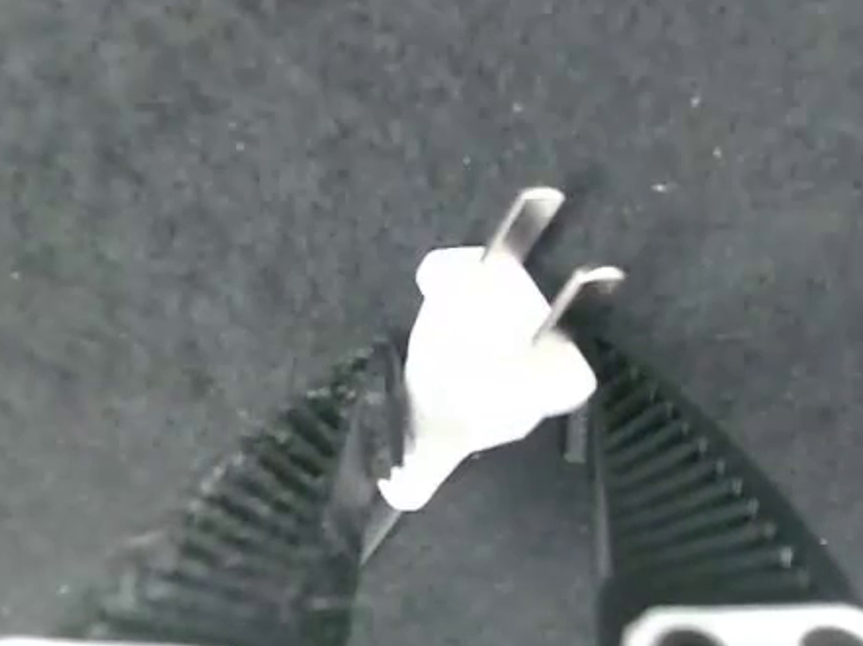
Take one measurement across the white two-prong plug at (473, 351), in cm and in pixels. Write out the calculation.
Physical size ≈ 2.6 cm
Edge pixels: (418, 269), (528, 433)
Size in pixels = sqrt((528 - 418)^2 + (433 - 269)^2) = 197 px
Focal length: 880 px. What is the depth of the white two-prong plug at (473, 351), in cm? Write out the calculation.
Depth = focal length * physical size / size in pixels = 880 * 2.6 / 197 = 11.6 cm
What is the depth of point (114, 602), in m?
0.083
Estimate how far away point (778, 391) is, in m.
0.127
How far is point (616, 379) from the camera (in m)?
0.115
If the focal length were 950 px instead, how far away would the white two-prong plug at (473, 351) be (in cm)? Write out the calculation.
Depth = focal length * physical size / size in pixels = 950 * 2.6 / 197 = 12.5 cm
